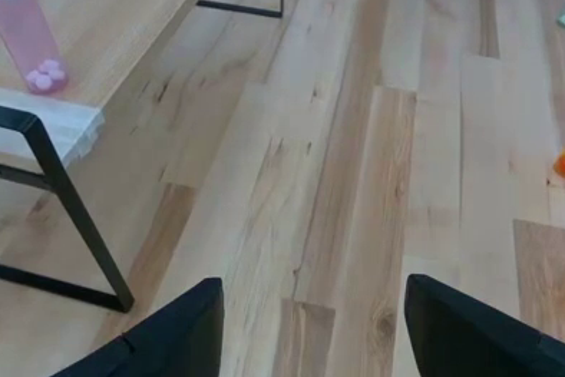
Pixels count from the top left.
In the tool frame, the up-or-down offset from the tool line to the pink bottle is 68 millimetres up.
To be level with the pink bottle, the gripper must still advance 144 millimetres.
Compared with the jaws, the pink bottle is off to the left.
